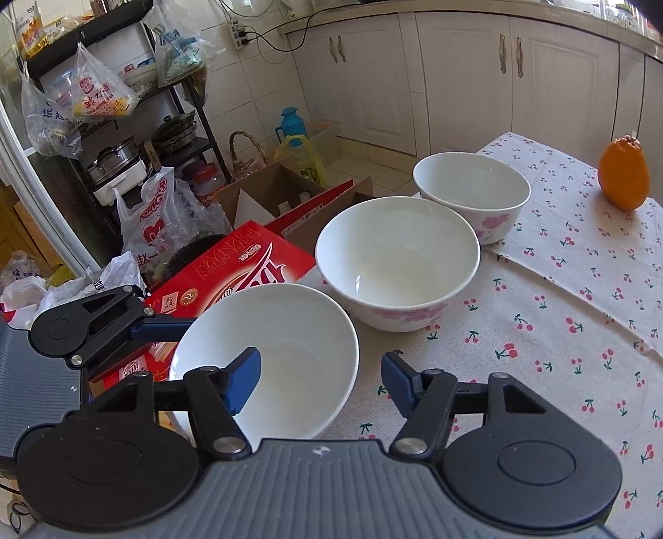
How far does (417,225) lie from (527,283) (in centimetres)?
10.7

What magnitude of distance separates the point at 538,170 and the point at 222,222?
945 mm

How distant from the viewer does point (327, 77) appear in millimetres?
1366

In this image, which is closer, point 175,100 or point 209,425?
point 209,425

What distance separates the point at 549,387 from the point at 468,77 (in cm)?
111.5

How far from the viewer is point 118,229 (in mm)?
1066

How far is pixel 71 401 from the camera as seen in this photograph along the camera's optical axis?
11.0cm

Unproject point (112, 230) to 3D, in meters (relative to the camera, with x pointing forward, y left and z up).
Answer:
(1.053, 0.860, 0.221)

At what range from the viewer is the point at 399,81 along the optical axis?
42.37 inches

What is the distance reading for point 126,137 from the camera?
1.133 metres

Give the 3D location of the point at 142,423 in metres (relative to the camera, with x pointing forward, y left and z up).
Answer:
(0.056, 0.040, -0.031)

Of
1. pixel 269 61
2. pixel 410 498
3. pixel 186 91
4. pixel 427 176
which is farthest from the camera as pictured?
pixel 269 61

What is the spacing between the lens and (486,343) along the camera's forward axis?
19.4 centimetres

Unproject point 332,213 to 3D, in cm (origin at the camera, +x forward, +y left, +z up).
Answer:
(72.7, -2.8, 16.9)

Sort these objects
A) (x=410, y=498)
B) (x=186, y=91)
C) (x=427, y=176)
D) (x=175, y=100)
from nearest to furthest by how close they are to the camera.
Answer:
(x=410, y=498), (x=427, y=176), (x=186, y=91), (x=175, y=100)

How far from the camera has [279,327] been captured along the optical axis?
0.183 meters

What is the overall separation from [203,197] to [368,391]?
1.293 metres

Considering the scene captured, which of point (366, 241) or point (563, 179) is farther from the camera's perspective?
point (563, 179)

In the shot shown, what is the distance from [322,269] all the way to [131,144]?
1.222m

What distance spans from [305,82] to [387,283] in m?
1.731

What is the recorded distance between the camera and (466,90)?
0.875 metres

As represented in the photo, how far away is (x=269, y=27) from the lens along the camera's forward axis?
1216 millimetres

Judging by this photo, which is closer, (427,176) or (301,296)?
(301,296)
